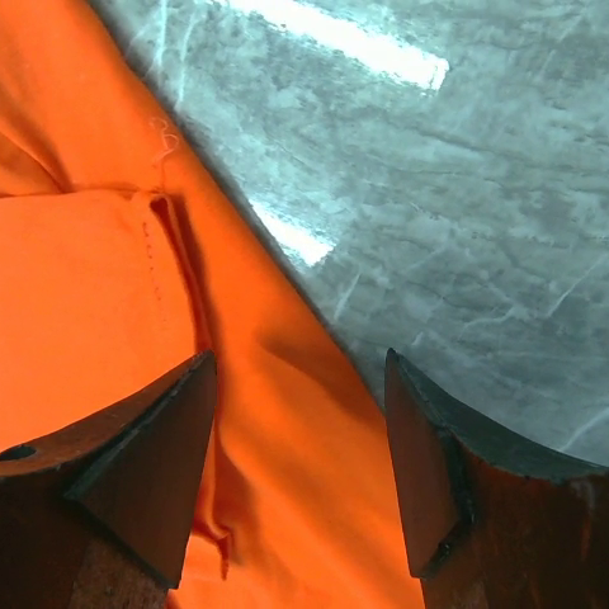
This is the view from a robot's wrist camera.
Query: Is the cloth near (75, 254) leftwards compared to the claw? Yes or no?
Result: yes
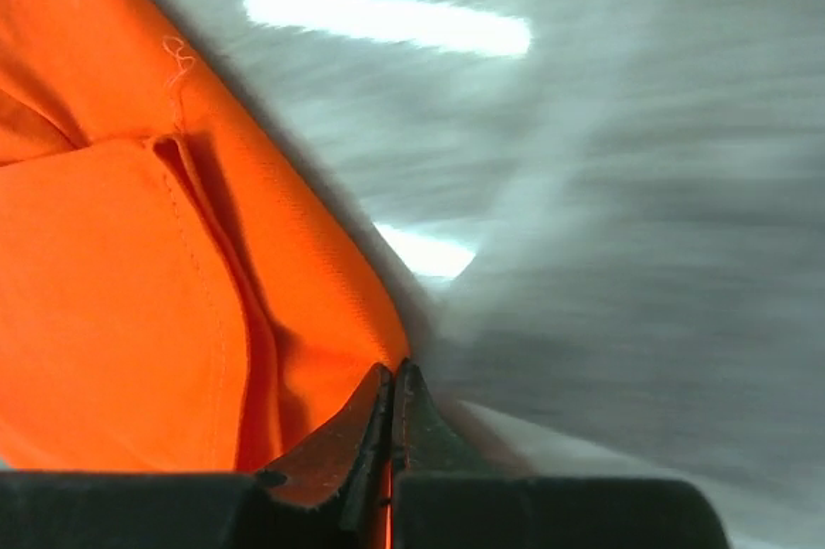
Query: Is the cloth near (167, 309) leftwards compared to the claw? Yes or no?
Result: yes
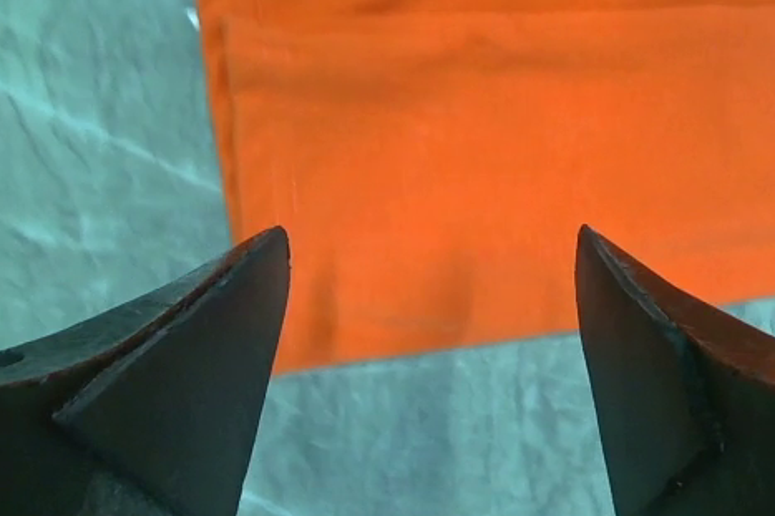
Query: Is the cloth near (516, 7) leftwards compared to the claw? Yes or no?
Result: no
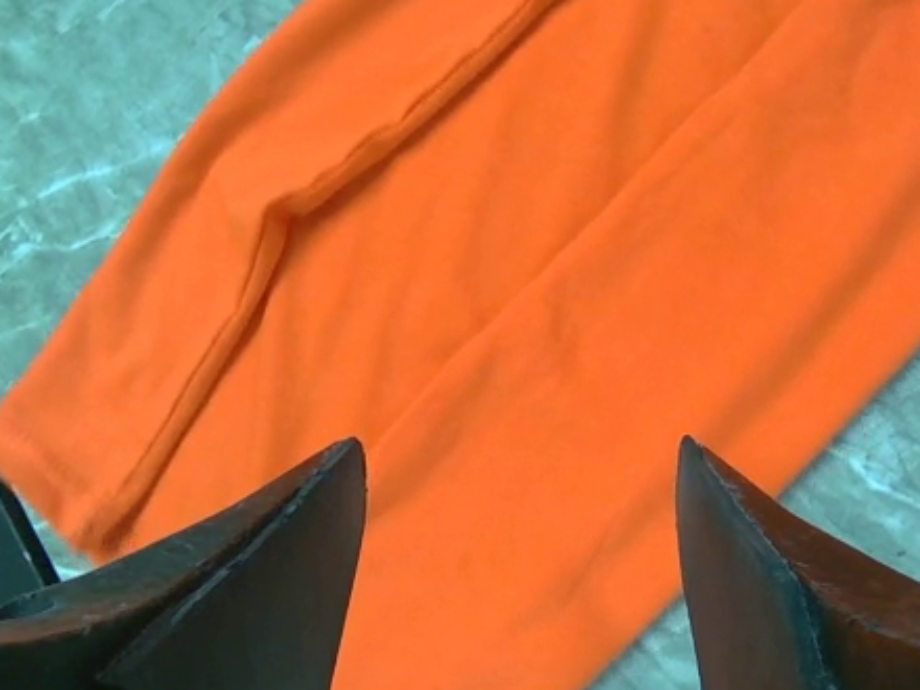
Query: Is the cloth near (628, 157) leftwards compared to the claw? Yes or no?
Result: no
